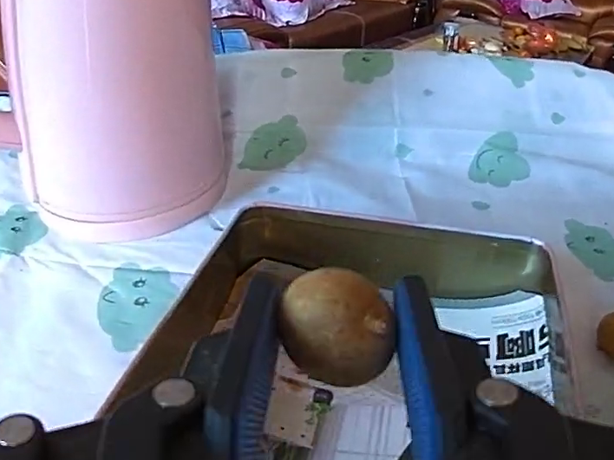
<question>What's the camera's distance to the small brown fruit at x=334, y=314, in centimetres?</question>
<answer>The depth is 10.5 cm.</answer>
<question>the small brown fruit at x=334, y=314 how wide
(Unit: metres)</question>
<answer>Roughly 0.023 m.</answer>
